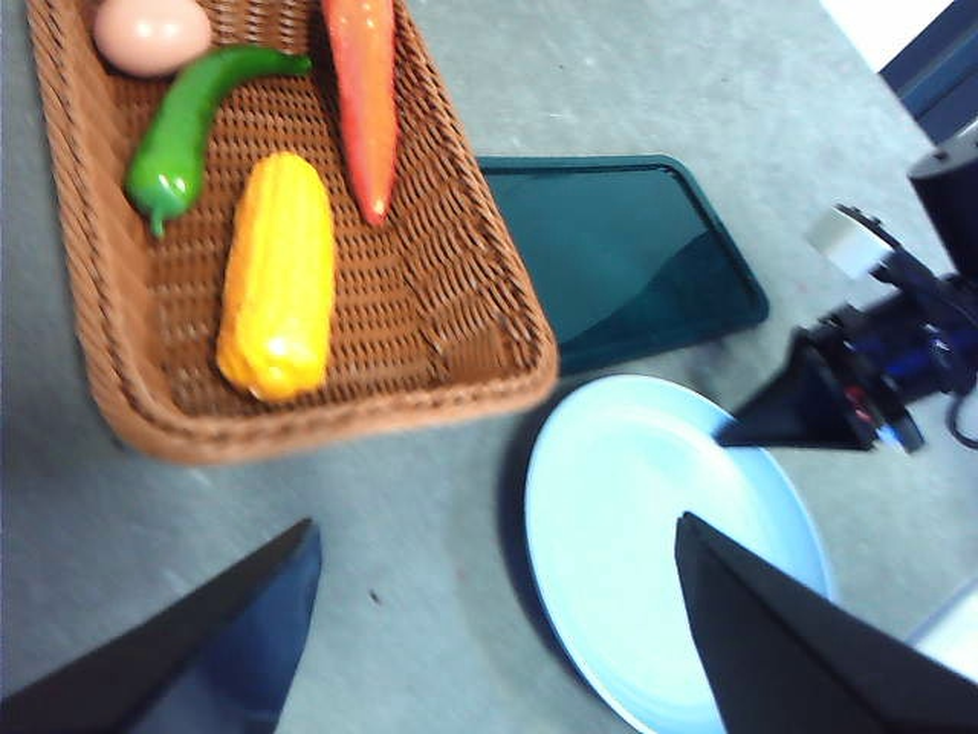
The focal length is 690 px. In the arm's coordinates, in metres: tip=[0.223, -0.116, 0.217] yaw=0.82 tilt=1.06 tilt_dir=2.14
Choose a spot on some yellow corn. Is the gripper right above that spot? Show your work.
Yellow corn: pixel (272, 340)
Going straight down, the gripper lands at: (293, 731)
Gap right in the image ~ -0.044 m
Gap up in the image ~ 0.130 m
Image right, in the arm's axes = (cos(yaw), sin(yaw)) = (cos(0.82), sin(0.82)) = (0.682, 0.731)
Image up, in the arm's axes = (-sin(yaw), cos(yaw)) = (-0.731, 0.682)
Move = gap right * image right + gap up * image up = -0.044 * (0.682, 0.731) + 0.130 * (-0.731, 0.682) = (-0.125, 0.056) m
Target = tip + move = (0.223, -0.116) + (-0.125, 0.056) = (0.098, -0.060) m
Distance to move = sqrt((-0.125)**2 + 0.056**2) = 0.137 m
Lined up (within 0.02 m)? 0.137 >= 0.02, so no
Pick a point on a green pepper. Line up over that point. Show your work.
Green pepper: pixel (164, 179)
Going straight down, the gripper lands at: (293, 731)
Gap right in the image ~ -0.105 m
Gap up in the image ~ 0.210 m
Image right, in the arm's axes = (cos(yaw), sin(yaw)) = (cos(0.82), sin(0.82)) = (0.682, 0.731)
Image up, in the arm's axes = (-sin(yaw), cos(yaw)) = (-0.731, 0.682)
Move = gap right * image right + gap up * image up = -0.105 * (0.682, 0.731) + 0.210 * (-0.731, 0.682) = (-0.225, 0.066) m
Target = tip + move = (0.223, -0.116) + (-0.225, 0.066) = (-0.002, -0.050) m
Distance to move = sqrt((-0.225)**2 + 0.066**2) = 0.234 m
Lined up already (within 0.02 m)? 0.234 >= 0.02, so no
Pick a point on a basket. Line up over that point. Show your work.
Basket: pixel (443, 337)
Going straight down, the gripper lands at: (293, 731)
Gap right in the image ~ 0.041 m
Gap up in the image ~ 0.187 m
Image right, in the arm's axes = (cos(yaw), sin(yaw)) = (cos(0.82), sin(0.82)) = (0.682, 0.731)
Image up, in the arm's axes = (-sin(yaw), cos(yaw)) = (-0.731, 0.682)
Move = gap right * image right + gap up * image up = 0.041 * (0.682, 0.731) + 0.187 * (-0.731, 0.682) = (-0.109, 0.158) m
Target = tip + move = (0.223, -0.116) + (-0.109, 0.158) = (0.114, 0.042) m
Distance to move = sqrt((-0.109)**2 + 0.158**2) = 0.192 m
Lined up already (within 0.02 m)? 0.192 >= 0.02, so no
